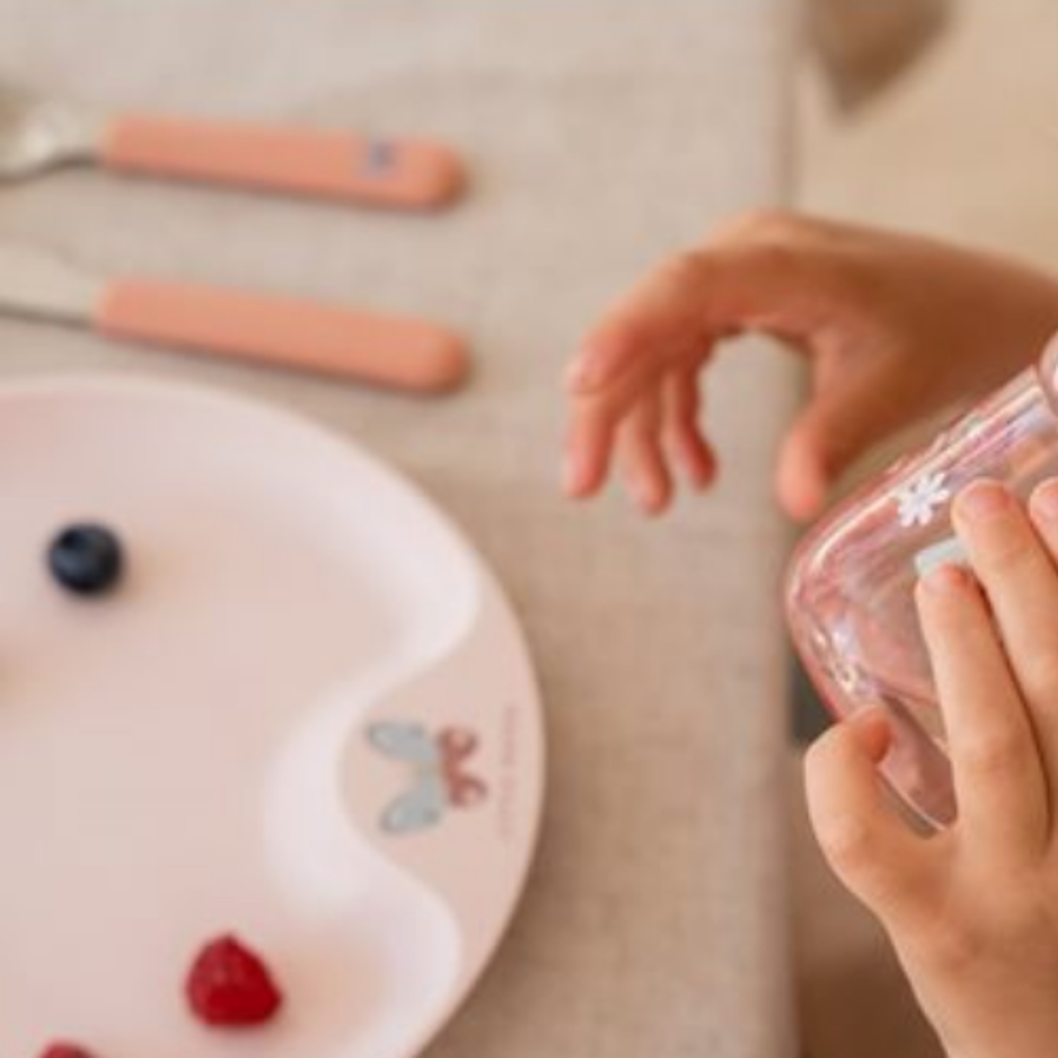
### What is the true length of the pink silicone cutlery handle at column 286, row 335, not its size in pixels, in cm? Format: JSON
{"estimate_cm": 8.0}

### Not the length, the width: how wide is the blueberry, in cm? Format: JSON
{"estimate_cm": 1.5}

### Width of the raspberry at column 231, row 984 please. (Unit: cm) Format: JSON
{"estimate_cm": 1.7}

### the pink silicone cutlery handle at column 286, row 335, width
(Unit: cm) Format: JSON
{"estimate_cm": 1.4}

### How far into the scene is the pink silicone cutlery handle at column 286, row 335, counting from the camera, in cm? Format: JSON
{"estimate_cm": 60.7}

